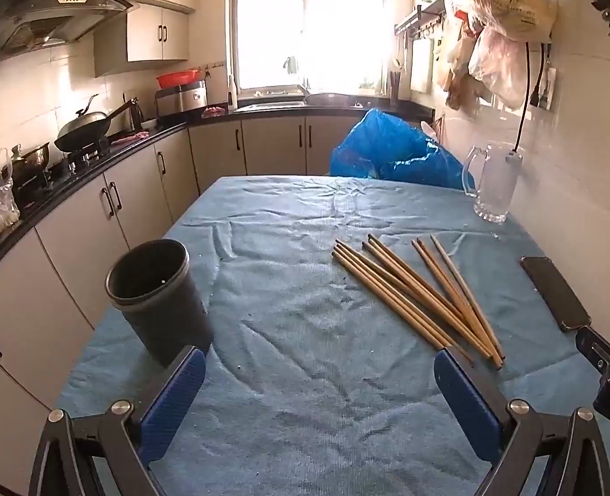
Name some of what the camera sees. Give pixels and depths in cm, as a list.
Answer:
- black cup (157, 299): 18.1 cm

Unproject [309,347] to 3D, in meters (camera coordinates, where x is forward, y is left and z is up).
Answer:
(0.251, -0.003, -0.096)

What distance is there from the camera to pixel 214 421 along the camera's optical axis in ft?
0.60

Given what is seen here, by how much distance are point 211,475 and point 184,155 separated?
64.88 inches

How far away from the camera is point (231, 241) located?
0.40 metres

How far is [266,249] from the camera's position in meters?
0.39

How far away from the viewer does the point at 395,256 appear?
36.1 centimetres

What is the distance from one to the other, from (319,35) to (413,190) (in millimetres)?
1759

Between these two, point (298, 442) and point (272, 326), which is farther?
point (272, 326)

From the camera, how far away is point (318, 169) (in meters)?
1.54

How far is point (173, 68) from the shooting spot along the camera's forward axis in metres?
1.64

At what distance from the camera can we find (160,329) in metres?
0.20

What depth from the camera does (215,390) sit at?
210 millimetres

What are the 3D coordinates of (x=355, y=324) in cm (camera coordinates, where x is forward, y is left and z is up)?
(27.3, -5.3, -8.0)

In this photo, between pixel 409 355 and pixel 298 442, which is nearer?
pixel 298 442

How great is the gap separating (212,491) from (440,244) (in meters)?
0.42

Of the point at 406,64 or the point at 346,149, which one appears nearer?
the point at 346,149

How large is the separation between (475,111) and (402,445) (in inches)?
42.99
